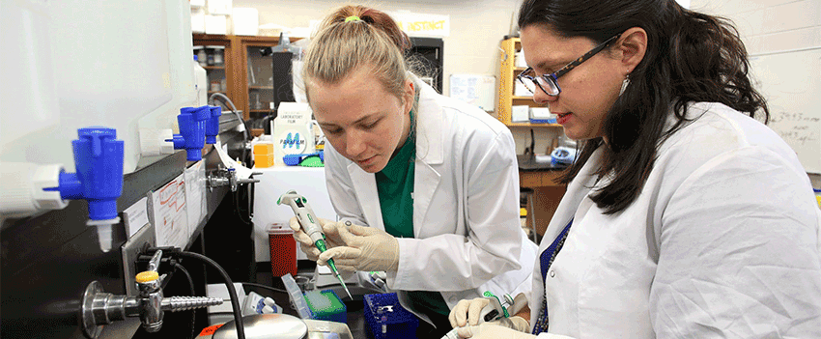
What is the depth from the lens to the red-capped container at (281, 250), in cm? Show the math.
Edge pixels: (278, 223), (280, 277)
Physical size across the view ≈ 20.2 cm
Size in the image = √((280 − 278)² + (277 − 223)²) = 54 px
Focal length ≈ 440 px
Distance from the camera = focal length × physical size ÷ size in the image = 440 × 20.2 ÷ 54 = 164.6 cm
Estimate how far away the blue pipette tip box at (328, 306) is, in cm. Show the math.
Edge pixels: (307, 305), (345, 305)
Physical size across the view ≈ 9.6 cm
Size in the image = 345 − 307 = 38 px
Distance from the camera = focal length × physical size ÷ size in the image = 440 × 9.6 ÷ 38 = 111.2 cm
